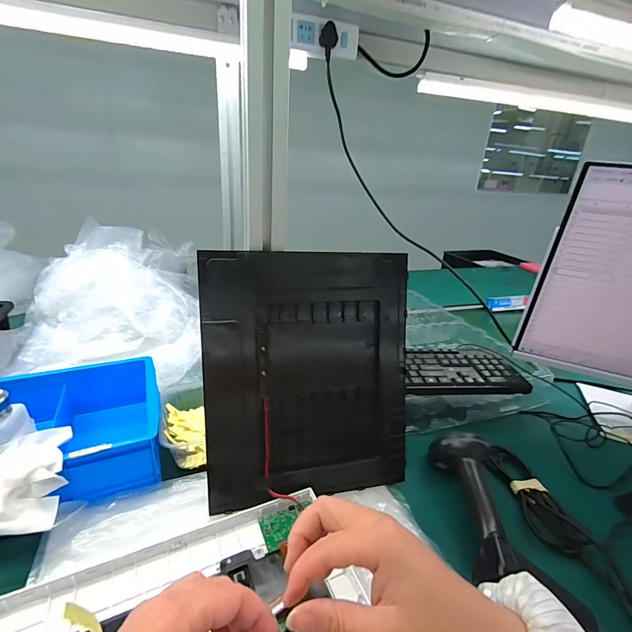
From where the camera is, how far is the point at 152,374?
1.674 ft

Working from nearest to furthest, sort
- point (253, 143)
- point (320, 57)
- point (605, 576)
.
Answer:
point (253, 143) → point (605, 576) → point (320, 57)

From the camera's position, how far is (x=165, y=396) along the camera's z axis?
1.796 ft

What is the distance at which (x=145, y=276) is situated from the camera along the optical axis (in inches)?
30.01

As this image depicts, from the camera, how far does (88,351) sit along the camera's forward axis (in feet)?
2.292

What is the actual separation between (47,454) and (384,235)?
2.220 feet

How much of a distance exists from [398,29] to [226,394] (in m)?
0.692

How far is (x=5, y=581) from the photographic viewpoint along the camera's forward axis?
1.152ft

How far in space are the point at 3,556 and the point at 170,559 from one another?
178 millimetres

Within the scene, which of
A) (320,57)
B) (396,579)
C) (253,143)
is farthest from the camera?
(320,57)

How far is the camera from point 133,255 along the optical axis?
78.0 cm

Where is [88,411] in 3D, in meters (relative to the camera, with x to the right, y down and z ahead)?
(-0.340, 0.143, 0.516)

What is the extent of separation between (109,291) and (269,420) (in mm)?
545

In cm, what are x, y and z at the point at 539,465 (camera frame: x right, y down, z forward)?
(37.4, 25.0, 57.7)

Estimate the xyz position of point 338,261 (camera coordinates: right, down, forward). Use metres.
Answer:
(0.026, -0.061, 0.388)

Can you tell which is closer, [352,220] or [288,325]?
[288,325]

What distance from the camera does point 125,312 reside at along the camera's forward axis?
72.7 cm

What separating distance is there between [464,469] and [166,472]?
38.4 cm

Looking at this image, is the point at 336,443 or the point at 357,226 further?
the point at 357,226

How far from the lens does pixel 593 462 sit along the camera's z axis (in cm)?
52.8

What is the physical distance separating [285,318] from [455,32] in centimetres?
59.4

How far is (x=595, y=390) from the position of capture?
76.0 centimetres

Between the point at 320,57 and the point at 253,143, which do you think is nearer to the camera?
the point at 253,143
